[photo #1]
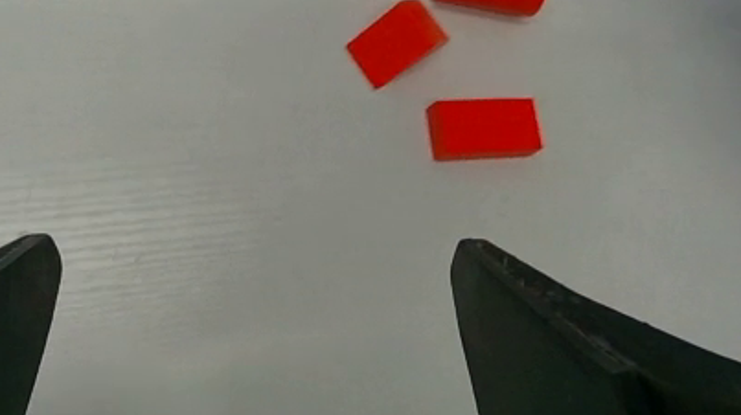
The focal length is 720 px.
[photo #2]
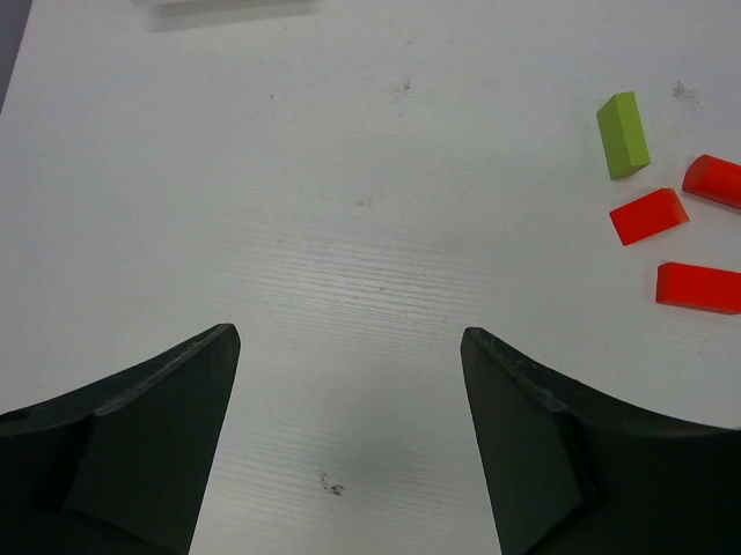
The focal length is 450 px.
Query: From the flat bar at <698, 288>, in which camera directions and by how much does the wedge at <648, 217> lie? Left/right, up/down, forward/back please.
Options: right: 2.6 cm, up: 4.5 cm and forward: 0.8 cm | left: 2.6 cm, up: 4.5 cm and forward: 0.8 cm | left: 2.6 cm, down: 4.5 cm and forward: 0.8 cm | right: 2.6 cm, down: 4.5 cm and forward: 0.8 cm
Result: left: 2.6 cm, up: 4.5 cm and forward: 0.8 cm
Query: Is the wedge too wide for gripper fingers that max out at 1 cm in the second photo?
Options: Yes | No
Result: Yes
